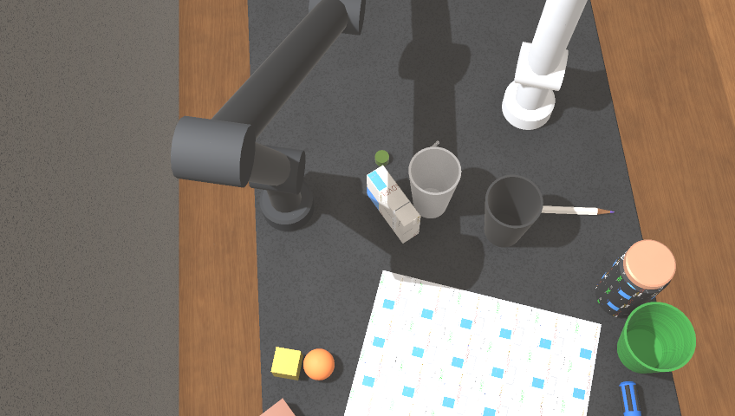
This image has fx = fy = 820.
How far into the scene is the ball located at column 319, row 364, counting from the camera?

about 103.4 centimetres

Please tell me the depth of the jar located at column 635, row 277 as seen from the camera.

about 96.0 centimetres

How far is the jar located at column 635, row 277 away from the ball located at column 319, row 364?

about 39.7 centimetres

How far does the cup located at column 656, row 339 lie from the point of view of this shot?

about 107.4 centimetres

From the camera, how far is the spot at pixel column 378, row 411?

about 105.0 centimetres

